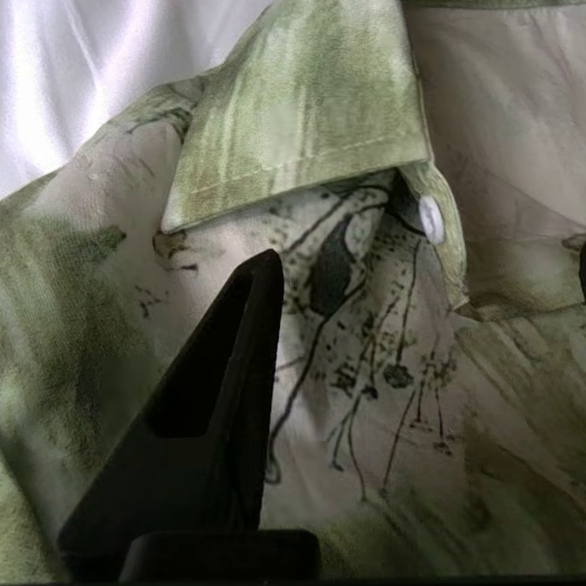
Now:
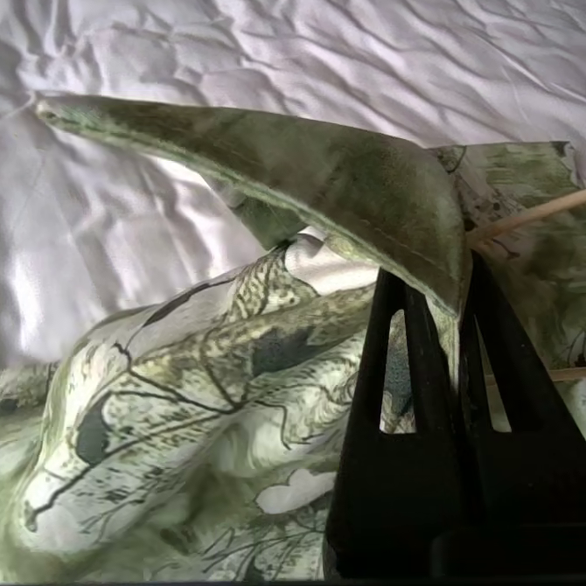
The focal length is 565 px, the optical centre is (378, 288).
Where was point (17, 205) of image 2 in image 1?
out of view
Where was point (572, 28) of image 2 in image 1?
out of view
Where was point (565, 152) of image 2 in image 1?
out of view
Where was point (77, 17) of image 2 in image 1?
out of view
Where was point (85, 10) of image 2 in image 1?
out of view
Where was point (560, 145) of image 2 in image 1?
out of view
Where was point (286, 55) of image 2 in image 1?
out of view
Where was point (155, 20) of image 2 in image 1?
out of view
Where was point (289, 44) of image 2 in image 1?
out of view
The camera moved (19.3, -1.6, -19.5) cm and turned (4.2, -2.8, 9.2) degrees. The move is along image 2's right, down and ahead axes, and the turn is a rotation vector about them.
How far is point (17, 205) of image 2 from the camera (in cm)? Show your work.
Same point in image 1: out of view, so can't triangulate
Depth ≈ 38.7 cm
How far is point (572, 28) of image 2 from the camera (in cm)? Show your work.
Same point in image 1: out of view, so can't triangulate
Depth ≈ 61.8 cm
